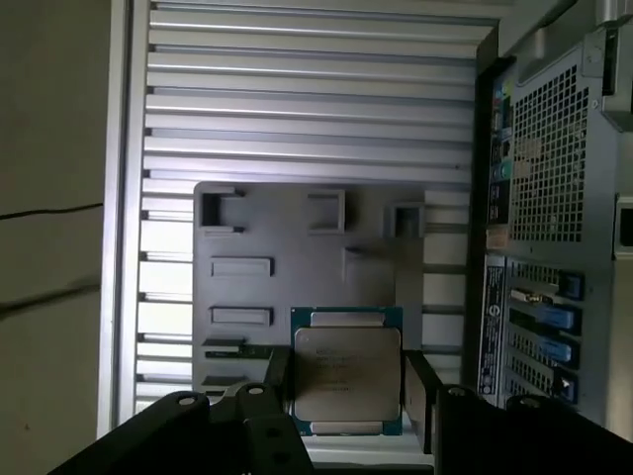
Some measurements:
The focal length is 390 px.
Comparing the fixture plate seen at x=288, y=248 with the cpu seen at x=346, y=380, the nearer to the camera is the cpu.
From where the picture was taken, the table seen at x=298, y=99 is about 372 millimetres away.
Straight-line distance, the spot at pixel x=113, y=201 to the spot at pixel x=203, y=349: 166 millimetres.
